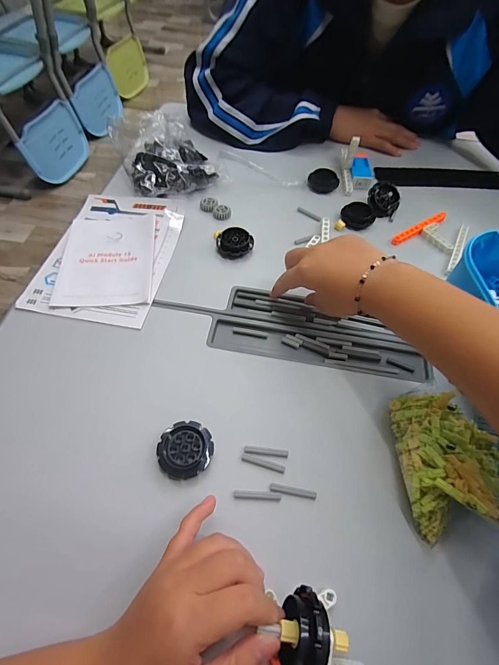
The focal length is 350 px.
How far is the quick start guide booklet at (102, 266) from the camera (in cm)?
43.8
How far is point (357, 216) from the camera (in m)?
0.50
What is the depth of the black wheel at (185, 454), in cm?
31.3
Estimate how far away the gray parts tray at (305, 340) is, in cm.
40.2
